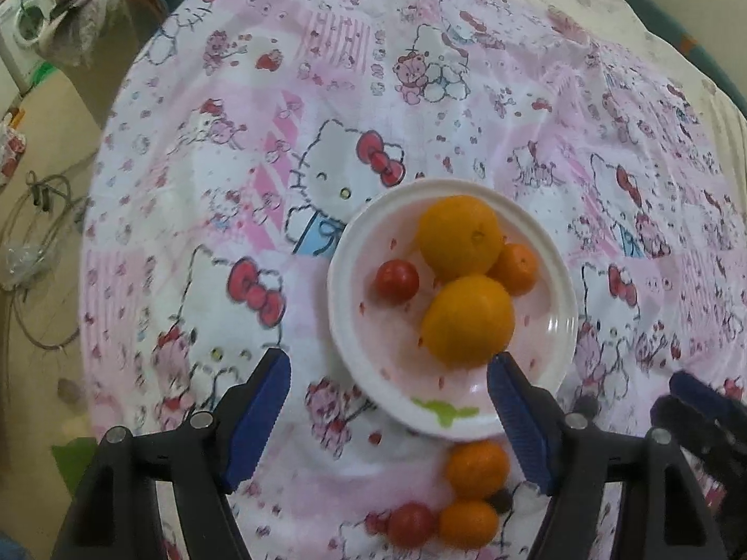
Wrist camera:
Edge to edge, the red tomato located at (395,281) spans 3 centimeters.
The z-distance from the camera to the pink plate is 21 centimeters.
